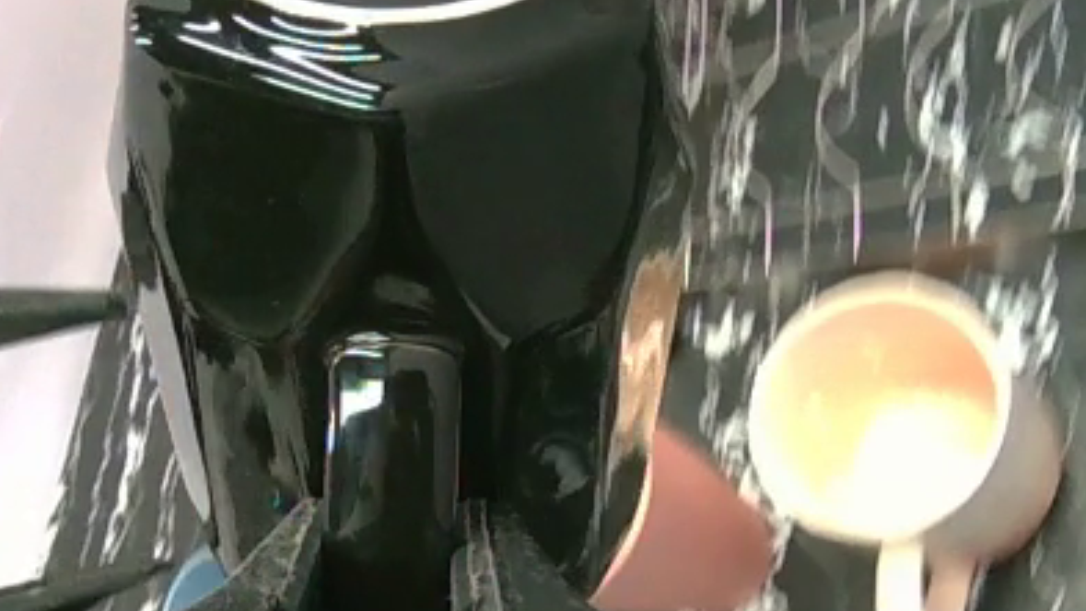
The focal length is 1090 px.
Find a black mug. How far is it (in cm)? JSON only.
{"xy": [404, 172], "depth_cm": 10.8}
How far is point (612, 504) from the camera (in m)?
0.156
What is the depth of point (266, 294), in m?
0.120
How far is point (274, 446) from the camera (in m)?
0.134
